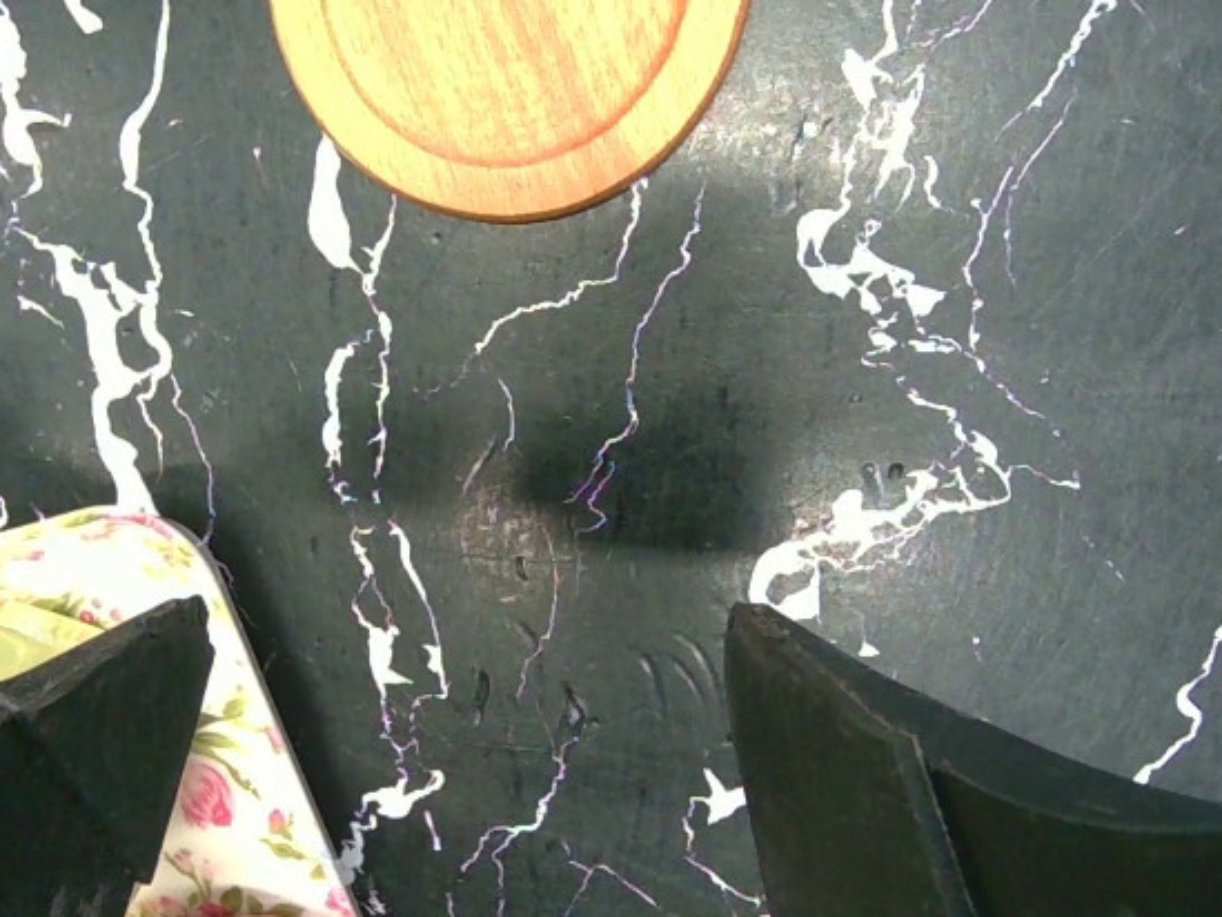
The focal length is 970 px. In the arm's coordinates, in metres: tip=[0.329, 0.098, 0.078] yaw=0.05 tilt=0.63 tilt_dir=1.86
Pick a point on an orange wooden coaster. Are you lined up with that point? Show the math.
Orange wooden coaster: pixel (504, 81)
Where the gripper would land if it went straight down: (521, 512)
Error right in the image ≈ -0.002 m
Error up in the image ≈ 0.086 m
Image right, in the arm's axes = (cos(yaw), sin(yaw)) = (cos(0.05), sin(0.05)) = (0.999, 0.050)
Image up, in the arm's axes = (-sin(yaw), cos(yaw)) = (-0.050, 0.999)
Move = error right · image right + error up · image up = -0.002 · (0.999, 0.050) + 0.086 · (-0.050, 0.999) = (-0.006, 0.086) m
Goal = tip + move = (0.329, 0.098) + (-0.006, 0.086) = (0.323, 0.184) m
Length of the move = √((-0.006)² + 0.086²) = 0.086 m
Lined up (within 0.02 m)? 0.086 ≥ 0.02, so no
